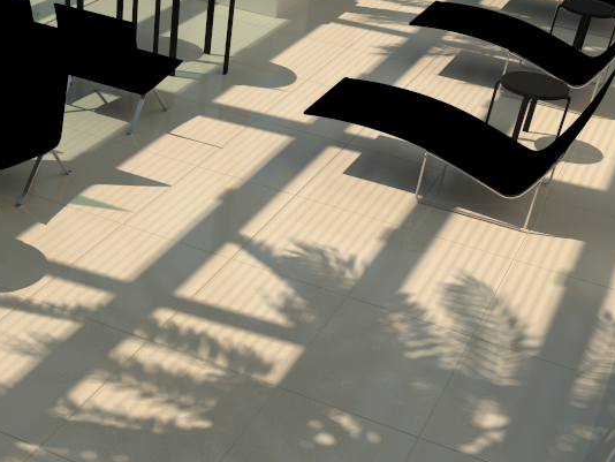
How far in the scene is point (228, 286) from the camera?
21.0 ft

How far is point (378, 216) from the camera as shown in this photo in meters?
7.56

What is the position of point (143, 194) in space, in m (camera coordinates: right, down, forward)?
(-1.19, -0.27, 7.37)

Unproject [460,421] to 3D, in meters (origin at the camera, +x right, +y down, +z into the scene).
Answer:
(0.84, 1.03, 5.51)

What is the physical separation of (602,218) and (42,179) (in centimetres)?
420

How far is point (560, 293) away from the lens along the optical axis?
6.93 meters

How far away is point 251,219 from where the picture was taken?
23.8ft

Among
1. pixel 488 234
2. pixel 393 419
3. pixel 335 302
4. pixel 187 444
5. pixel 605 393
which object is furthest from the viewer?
pixel 488 234

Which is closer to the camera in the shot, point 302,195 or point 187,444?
point 187,444

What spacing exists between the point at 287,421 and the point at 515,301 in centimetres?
212

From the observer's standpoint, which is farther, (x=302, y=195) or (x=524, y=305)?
(x=302, y=195)

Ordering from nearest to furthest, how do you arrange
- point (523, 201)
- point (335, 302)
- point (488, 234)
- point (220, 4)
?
point (335, 302) → point (488, 234) → point (523, 201) → point (220, 4)

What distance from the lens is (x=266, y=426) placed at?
521cm

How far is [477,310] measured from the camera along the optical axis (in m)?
6.58

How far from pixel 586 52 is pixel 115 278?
703 cm

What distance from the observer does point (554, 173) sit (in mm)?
8665

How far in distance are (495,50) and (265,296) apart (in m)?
5.83

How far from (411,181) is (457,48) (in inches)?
135

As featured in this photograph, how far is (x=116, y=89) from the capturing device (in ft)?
29.7

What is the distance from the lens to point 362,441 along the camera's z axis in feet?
17.1

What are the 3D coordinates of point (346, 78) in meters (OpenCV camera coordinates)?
(0.29, -1.20, 8.64)

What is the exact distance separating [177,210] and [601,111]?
15.4 ft

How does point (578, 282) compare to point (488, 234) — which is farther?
point (488, 234)
